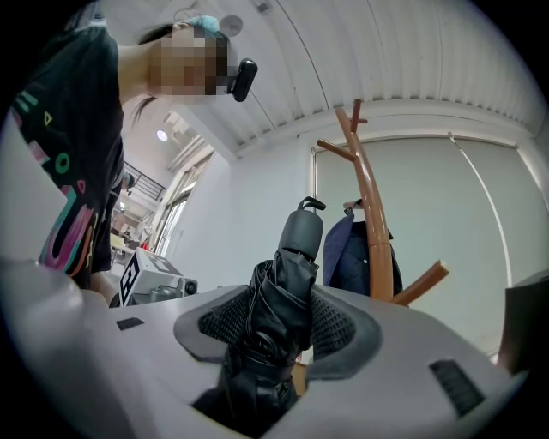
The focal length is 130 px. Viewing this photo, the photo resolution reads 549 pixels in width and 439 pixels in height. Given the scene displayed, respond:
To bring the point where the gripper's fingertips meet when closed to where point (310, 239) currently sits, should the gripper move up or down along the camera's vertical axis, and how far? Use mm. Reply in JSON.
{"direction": "up", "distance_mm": 35}

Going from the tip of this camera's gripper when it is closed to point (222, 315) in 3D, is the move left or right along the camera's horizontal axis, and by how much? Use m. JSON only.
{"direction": "left", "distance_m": 0.029}

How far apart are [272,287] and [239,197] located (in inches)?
58.18

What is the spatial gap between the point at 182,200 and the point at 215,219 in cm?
324.5

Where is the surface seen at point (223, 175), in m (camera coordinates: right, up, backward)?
(-0.867, 0.732, -1.981)

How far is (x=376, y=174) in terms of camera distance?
0.958m

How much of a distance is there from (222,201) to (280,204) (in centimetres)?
91.2

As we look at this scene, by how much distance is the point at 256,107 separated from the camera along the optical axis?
4.362ft

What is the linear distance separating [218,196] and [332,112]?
1.815m

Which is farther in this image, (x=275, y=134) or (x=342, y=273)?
(x=275, y=134)

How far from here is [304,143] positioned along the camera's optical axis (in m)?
1.328

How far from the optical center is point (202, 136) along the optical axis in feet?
4.885

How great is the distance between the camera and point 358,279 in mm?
170

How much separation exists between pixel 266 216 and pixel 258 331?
42.33 inches

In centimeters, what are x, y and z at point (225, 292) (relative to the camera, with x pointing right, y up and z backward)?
(-3.8, -5.5, -8.6)

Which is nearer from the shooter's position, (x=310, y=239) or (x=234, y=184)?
(x=310, y=239)

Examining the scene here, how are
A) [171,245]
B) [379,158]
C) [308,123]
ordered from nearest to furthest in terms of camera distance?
[379,158]
[308,123]
[171,245]

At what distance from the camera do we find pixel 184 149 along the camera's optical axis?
439.7cm

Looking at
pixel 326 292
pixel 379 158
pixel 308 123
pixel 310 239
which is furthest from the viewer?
pixel 308 123

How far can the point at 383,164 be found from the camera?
37.57 inches

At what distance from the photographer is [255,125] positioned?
1.546 meters

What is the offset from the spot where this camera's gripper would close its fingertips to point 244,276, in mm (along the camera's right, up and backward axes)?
(-248, -406, -883)

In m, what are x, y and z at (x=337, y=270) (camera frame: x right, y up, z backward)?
(0.098, -0.081, -0.189)

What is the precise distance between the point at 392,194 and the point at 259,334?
4.066 feet

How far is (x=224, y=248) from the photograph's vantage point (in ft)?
4.095

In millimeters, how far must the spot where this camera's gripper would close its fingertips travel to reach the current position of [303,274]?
31
